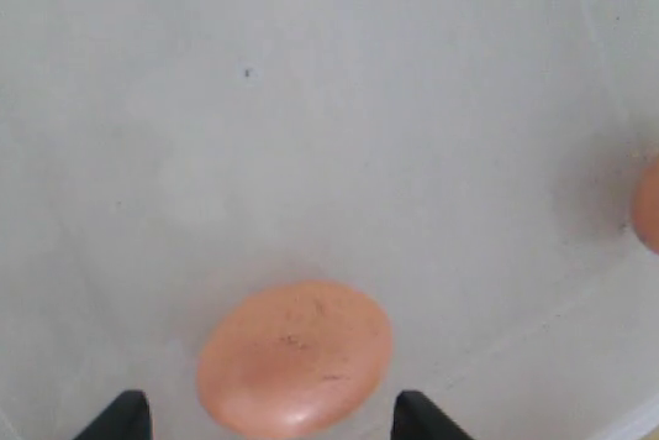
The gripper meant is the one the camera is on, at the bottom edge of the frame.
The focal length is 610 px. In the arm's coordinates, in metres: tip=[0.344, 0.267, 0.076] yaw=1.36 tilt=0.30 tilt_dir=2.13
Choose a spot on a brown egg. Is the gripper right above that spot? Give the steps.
Brown egg: at (655, 204)
Spot straight below the gripper: (244, 372)
Offset right in the picture ≈ 0.128 m
Offset up in the picture ≈ 0.045 m
Picture right, in the arm's axes = (cos(yaw), sin(yaw)) = (cos(1.36), sin(1.36)) = (0.209, 0.978)
Picture up, in the arm's axes = (-sin(yaw), cos(yaw)) = (-0.978, 0.209)
Move = offset right × picture right + offset up × picture up = 0.128 × (0.209, 0.978) + 0.045 × (-0.978, 0.209) = (-0.017, 0.135) m
Target = tip + move = (0.344, 0.267) + (-0.017, 0.135) = (0.327, 0.402) m
Distance to move = √((-0.017)² + 0.135²) = 0.136 m
Lined up (within 0.02 m)? 0.136 ≥ 0.02, so no
